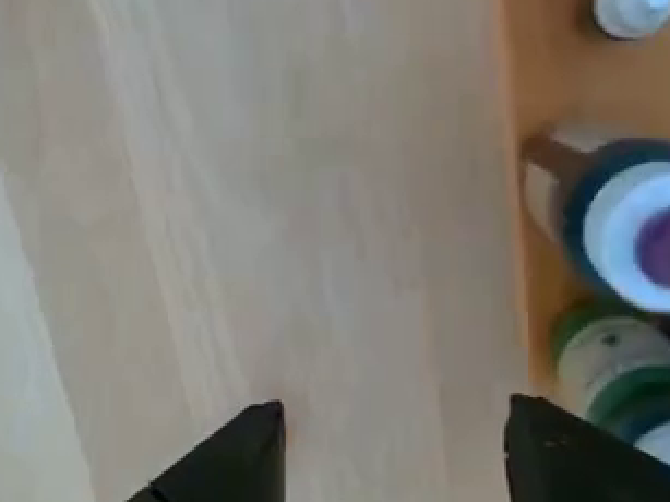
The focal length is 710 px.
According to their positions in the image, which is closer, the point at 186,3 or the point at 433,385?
the point at 186,3

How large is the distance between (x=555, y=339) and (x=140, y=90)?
15.9 cm

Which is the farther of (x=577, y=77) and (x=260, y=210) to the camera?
(x=260, y=210)

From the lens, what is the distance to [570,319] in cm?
23.1

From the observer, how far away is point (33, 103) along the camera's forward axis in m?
0.239

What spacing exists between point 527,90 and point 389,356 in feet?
0.327

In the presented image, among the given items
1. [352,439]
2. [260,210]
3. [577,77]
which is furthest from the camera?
[352,439]

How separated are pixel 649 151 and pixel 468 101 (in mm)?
74

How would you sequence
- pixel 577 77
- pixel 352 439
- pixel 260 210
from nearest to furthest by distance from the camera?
pixel 577 77 → pixel 260 210 → pixel 352 439

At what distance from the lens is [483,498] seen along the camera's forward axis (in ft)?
0.866

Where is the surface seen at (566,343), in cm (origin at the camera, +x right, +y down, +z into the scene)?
(7.4, 3.0, 22.6)

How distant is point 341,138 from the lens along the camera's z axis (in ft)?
0.750

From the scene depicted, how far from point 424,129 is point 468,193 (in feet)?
0.080

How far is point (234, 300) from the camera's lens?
0.250 metres

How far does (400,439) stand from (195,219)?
11.0 cm

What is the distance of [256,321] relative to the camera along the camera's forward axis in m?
0.251

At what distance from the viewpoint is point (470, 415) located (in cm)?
25.2

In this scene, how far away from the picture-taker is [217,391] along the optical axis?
0.865ft

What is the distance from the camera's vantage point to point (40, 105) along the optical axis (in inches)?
9.42

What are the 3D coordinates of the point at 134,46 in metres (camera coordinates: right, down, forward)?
(-0.065, -0.065, 0.230)

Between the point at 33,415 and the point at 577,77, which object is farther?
the point at 33,415

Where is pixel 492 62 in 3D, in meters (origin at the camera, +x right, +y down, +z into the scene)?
(0.047, -0.056, 0.216)

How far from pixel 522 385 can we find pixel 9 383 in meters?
0.197
